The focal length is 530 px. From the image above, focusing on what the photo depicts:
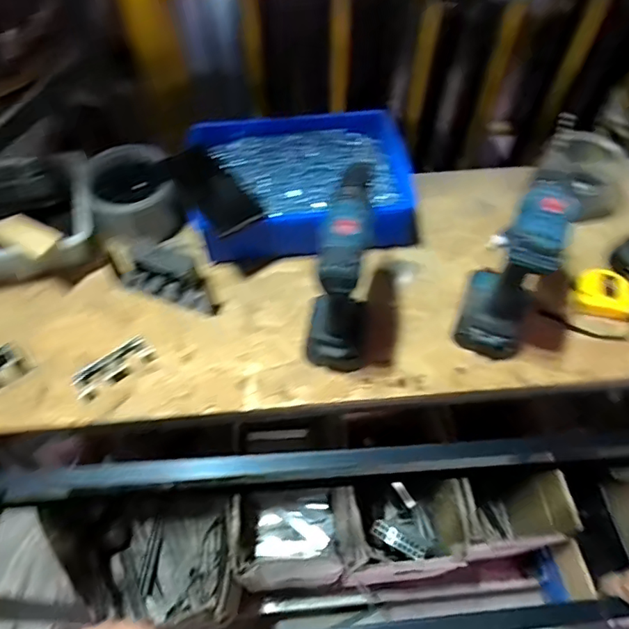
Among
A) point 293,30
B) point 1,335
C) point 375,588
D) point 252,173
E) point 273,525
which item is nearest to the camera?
point 1,335

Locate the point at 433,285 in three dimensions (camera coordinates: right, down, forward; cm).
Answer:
(16.3, -4.0, 72.4)

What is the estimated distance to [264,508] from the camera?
108.7 cm

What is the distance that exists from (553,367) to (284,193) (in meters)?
0.422

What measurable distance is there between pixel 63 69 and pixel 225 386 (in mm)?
444

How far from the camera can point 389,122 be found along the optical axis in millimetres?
772

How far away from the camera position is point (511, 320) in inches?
25.04

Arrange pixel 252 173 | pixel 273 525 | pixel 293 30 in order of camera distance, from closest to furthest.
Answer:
pixel 252 173 < pixel 293 30 < pixel 273 525

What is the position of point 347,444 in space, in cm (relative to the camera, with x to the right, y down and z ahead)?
(6.7, 26.2, 106.4)

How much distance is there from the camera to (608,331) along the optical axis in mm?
695

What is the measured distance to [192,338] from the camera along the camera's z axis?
68.5cm

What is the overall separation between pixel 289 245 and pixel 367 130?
0.208 metres

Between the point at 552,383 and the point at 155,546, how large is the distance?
0.841m

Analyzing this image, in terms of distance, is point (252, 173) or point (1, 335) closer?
point (1, 335)

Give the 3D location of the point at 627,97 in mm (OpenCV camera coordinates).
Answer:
(601, -416, 1012)

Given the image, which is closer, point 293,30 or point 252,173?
point 252,173

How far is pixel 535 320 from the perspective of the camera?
0.682 metres

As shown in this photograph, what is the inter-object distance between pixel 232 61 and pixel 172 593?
0.996 meters

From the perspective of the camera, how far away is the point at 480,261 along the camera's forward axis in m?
0.762

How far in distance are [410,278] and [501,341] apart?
15.5cm

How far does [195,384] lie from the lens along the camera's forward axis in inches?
25.30

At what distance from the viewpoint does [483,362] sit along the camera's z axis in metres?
0.664

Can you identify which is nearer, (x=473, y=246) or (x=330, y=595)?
(x=473, y=246)
